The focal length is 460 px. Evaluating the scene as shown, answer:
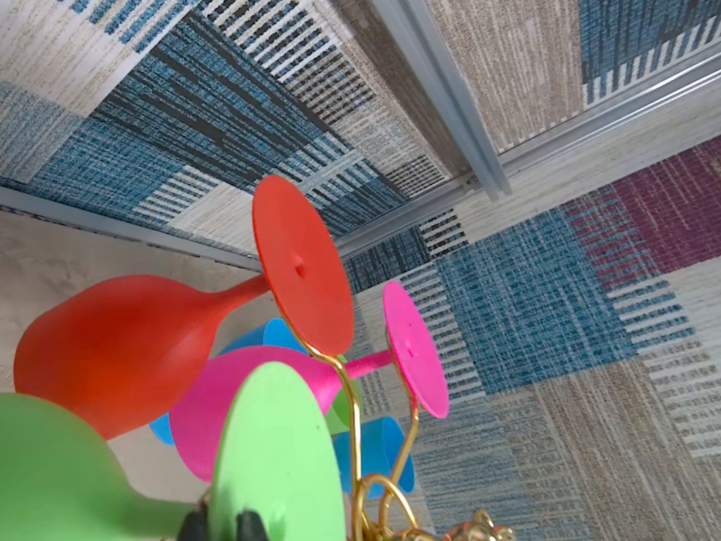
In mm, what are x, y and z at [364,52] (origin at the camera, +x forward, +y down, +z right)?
(480, -201, -3)

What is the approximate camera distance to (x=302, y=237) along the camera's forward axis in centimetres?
20.6

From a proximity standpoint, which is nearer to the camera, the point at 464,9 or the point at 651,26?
the point at 464,9

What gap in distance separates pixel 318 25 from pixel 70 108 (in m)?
0.24

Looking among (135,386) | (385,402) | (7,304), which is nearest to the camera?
(135,386)

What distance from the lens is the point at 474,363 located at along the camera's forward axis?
2.663ft

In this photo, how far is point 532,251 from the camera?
805mm

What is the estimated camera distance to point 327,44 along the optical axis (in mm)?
450

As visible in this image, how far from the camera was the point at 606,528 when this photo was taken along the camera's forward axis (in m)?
0.72

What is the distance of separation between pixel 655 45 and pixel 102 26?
0.64m

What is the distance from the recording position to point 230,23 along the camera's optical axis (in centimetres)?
37.8

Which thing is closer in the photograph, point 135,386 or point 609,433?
point 135,386

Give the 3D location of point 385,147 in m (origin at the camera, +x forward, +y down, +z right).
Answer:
(0.665, -0.155, 0.024)

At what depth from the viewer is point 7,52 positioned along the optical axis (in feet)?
0.98

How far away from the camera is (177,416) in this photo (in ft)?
0.99

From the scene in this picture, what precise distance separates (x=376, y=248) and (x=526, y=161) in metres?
0.26

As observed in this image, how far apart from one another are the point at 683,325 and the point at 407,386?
59.1cm

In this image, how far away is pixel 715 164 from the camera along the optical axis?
2.437 ft

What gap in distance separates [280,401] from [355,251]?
793 millimetres

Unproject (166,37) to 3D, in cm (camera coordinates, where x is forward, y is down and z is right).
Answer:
(35.9, -18.2, -16.1)

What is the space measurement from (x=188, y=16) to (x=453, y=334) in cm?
62.3

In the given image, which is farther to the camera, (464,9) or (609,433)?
(609,433)

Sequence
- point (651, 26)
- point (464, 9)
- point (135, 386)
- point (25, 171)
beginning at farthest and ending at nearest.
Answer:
1. point (651, 26)
2. point (464, 9)
3. point (25, 171)
4. point (135, 386)
